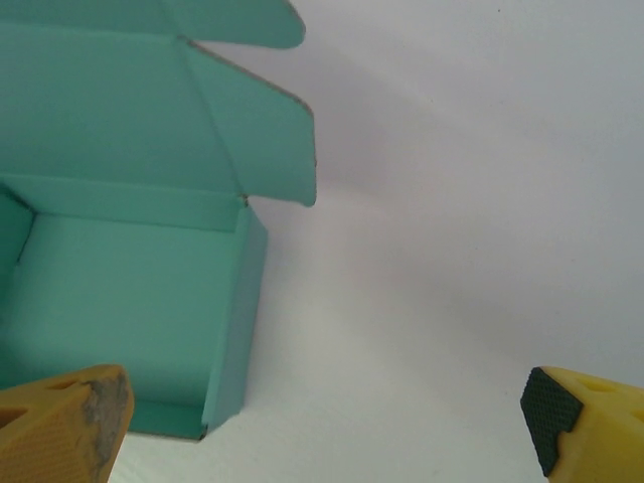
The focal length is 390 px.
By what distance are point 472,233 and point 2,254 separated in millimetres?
276

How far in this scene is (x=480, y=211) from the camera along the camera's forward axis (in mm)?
241

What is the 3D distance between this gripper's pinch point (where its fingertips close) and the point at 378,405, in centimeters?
13.1

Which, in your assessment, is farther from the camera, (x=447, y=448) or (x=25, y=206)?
(x=25, y=206)

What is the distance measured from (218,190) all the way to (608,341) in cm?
22.7

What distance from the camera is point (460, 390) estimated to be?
212 millimetres

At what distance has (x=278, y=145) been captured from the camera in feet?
0.49

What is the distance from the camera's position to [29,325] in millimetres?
223

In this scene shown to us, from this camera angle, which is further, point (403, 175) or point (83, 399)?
point (403, 175)

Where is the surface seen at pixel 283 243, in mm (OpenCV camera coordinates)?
(-25, 1, 237)

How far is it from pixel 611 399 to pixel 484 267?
6.46 inches

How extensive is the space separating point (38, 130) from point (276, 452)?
186 millimetres

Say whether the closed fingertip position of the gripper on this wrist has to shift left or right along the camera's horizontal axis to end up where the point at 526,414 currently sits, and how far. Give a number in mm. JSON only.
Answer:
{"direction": "right", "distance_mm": 48}

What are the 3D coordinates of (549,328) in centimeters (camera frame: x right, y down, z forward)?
(12.8, 5.0, 22.1)

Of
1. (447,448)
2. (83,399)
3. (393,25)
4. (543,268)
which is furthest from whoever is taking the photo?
(393,25)

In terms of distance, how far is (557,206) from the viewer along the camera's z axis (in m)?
0.24

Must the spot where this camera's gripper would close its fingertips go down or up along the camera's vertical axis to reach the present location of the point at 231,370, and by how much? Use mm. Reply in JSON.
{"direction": "down", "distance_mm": 27}

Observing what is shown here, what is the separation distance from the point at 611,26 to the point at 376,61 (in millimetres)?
173

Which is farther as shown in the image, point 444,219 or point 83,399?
point 444,219

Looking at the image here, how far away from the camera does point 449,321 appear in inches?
8.77

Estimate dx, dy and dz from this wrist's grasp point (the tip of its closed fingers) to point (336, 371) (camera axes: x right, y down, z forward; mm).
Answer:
(6, 36, 122)

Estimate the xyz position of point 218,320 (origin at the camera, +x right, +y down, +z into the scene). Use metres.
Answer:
(-0.060, 0.045, 0.223)

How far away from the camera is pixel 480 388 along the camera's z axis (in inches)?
8.35

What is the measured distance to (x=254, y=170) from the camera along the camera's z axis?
0.17m

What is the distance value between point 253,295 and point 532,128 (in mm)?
210

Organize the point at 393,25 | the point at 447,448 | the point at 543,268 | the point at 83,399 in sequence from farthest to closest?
the point at 393,25, the point at 543,268, the point at 447,448, the point at 83,399

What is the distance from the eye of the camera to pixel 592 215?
24.0 centimetres
